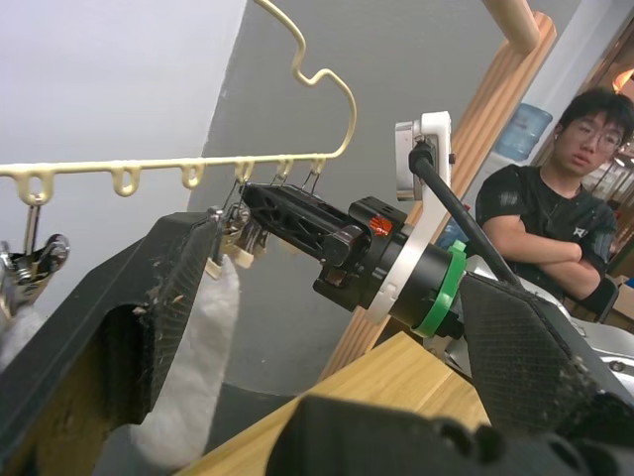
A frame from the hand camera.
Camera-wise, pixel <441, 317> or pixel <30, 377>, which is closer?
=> pixel <30, 377>
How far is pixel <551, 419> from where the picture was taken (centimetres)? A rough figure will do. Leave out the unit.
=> 7
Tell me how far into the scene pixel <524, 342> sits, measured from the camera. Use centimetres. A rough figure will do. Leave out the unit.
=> 8
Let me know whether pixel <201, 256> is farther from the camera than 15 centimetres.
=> Nope.
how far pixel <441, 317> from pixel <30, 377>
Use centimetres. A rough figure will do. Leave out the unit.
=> 17
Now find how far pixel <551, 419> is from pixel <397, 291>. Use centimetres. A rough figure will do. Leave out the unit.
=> 12
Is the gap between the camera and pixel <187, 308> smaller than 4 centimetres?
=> Nope.
